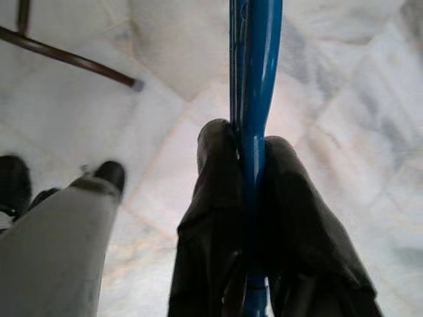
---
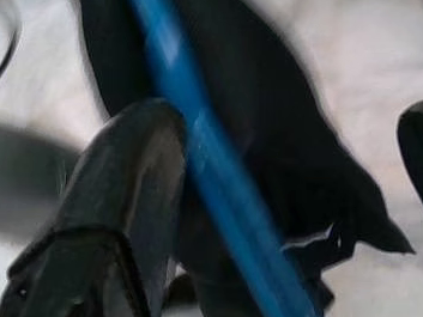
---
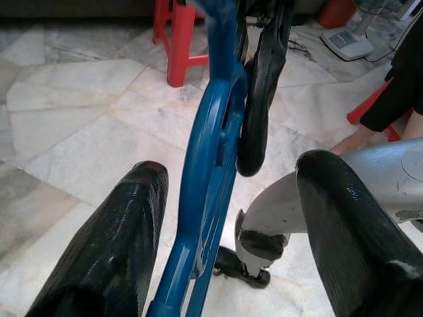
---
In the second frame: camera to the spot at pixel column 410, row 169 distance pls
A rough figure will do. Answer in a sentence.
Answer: The spot at pixel column 410, row 169 is at a depth of 97 millimeters.
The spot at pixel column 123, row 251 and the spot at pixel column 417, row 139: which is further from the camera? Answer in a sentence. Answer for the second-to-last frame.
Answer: When the spot at pixel column 123, row 251 and the spot at pixel column 417, row 139 are compared by camera distance, the farther is the spot at pixel column 417, row 139.
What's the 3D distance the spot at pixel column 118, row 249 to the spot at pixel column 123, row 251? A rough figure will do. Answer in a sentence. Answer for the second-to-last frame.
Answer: The direct distance between the spot at pixel column 118, row 249 and the spot at pixel column 123, row 251 works out to 1 millimeter.
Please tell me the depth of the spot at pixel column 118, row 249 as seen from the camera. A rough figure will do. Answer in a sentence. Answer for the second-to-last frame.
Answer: The spot at pixel column 118, row 249 lies at roughly 65 millimeters from the camera.
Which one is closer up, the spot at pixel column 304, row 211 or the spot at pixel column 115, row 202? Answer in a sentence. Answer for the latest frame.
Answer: Of the spot at pixel column 304, row 211 and the spot at pixel column 115, row 202, the one in front from the camera's view is the spot at pixel column 115, row 202.
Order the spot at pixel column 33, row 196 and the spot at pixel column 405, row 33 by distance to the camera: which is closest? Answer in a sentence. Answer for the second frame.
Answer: Checking the spot at pixel column 33, row 196 against the spot at pixel column 405, row 33, the one with less depth is the spot at pixel column 33, row 196.
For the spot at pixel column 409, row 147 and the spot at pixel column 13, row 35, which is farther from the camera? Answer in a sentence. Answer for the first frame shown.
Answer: Depth comparison of the spot at pixel column 409, row 147 and the spot at pixel column 13, row 35: the farther is the spot at pixel column 409, row 147.
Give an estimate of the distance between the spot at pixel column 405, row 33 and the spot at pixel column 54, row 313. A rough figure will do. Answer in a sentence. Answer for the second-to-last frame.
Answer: The spot at pixel column 54, row 313 lies at a distance from the spot at pixel column 405, row 33 of about 967 millimeters.
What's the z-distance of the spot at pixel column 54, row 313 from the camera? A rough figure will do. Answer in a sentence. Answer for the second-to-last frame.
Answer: The depth at the spot at pixel column 54, row 313 is 64 millimeters.
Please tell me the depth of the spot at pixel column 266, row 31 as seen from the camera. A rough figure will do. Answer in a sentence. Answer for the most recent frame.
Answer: The depth of the spot at pixel column 266, row 31 is 152 millimeters.
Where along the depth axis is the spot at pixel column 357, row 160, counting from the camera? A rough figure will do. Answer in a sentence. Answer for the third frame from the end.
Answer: In camera coordinates, the spot at pixel column 357, row 160 has a depth of 747 millimeters.
